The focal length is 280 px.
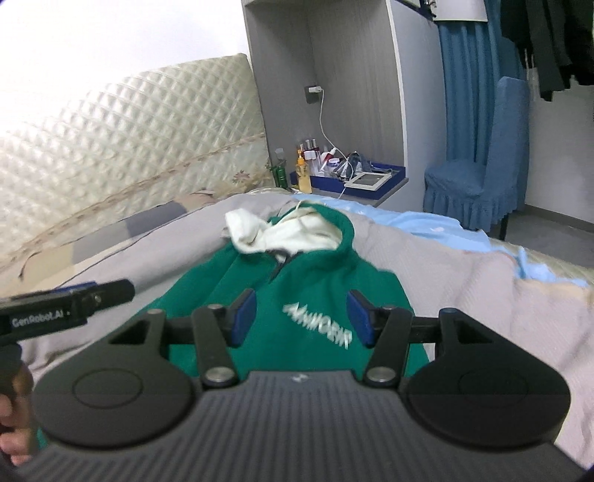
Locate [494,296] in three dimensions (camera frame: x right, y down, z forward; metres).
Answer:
(0.278, 0.095, 0.318)

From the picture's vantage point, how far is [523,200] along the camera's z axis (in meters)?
1.419

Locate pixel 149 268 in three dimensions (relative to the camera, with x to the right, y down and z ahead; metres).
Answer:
(-0.300, 0.073, 0.481)

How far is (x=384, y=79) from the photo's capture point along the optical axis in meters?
1.007

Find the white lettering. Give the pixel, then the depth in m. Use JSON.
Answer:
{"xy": [319, 326], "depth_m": 0.349}

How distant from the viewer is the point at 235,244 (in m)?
0.487

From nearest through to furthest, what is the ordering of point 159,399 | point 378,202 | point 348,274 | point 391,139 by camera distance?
point 159,399 < point 348,274 < point 378,202 < point 391,139

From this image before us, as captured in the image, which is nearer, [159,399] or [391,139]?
[159,399]

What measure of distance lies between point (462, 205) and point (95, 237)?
1.445 m

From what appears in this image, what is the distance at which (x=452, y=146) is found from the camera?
1.571 meters

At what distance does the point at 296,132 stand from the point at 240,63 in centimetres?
42.4

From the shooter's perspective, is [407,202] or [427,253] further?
[407,202]

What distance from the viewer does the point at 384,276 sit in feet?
1.312

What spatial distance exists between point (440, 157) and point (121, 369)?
5.825ft

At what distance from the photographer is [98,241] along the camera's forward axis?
1.875ft

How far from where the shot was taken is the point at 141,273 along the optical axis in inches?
18.48

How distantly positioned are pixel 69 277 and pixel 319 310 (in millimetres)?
520

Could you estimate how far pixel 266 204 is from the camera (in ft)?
2.194
